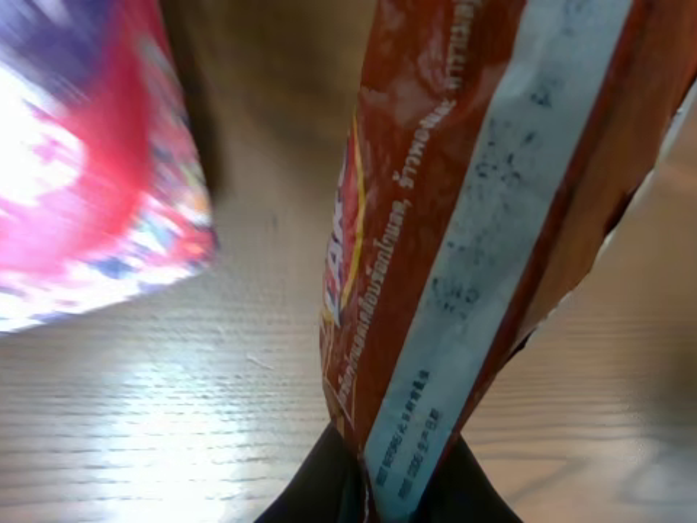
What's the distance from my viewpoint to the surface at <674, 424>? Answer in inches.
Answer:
Around 12.8 inches.
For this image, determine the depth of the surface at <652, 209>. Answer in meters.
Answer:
Approximately 0.271 meters.
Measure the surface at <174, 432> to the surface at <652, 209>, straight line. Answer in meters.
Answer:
The distance is about 0.290 meters.
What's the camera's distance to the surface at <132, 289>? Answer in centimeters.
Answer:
Somewhere near 15.0 centimeters.
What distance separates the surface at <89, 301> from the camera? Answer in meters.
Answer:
It's about 0.149 meters away.
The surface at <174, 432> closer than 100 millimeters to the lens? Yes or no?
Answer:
No.
